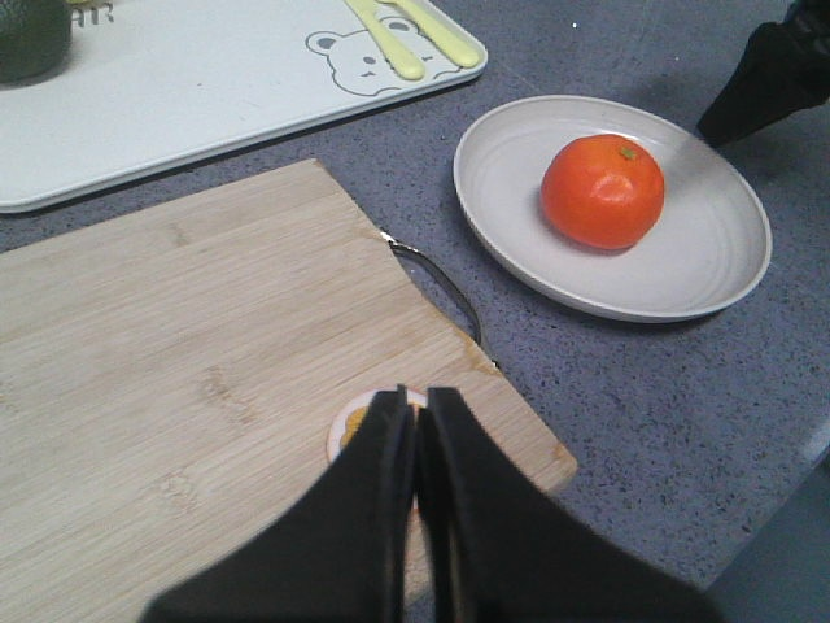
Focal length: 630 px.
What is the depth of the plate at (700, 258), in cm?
36.7
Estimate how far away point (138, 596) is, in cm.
22.9
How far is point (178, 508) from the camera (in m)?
0.250
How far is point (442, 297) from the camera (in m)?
0.355
